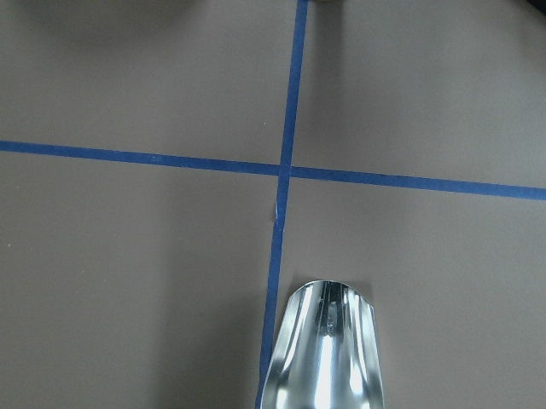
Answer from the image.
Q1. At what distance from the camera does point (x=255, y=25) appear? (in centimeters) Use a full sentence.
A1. The distance from the camera to point (x=255, y=25) is 36.6 cm.

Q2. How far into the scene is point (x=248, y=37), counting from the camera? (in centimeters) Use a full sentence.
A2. The camera depth at point (x=248, y=37) is 36.6 cm.

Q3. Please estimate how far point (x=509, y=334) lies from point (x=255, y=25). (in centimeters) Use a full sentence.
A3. The 3D distance between point (x=509, y=334) and point (x=255, y=25) comes to 35.7 cm.

